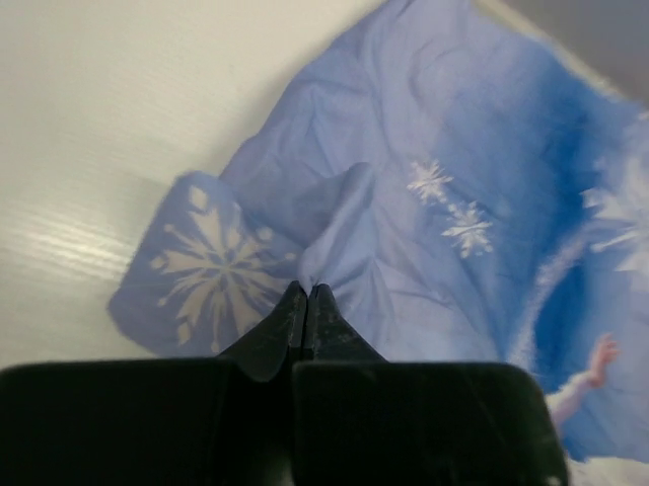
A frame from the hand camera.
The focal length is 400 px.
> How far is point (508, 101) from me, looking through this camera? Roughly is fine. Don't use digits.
Thirty centimetres.
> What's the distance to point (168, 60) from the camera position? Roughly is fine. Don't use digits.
Twenty-two centimetres.
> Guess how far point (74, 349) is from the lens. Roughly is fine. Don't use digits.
Nineteen centimetres.
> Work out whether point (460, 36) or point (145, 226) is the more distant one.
Point (460, 36).
